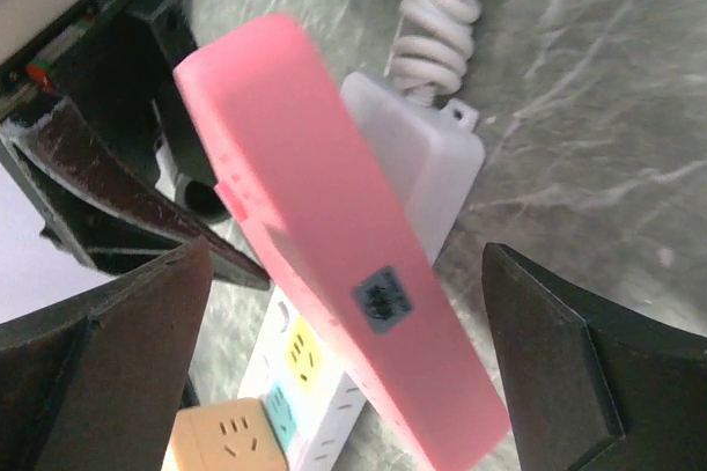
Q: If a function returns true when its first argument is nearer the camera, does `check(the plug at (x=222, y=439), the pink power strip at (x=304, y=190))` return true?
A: No.
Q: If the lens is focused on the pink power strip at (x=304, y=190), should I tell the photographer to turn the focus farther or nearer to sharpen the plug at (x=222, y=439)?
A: Farther.
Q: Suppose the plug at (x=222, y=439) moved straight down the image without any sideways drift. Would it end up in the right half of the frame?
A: No.
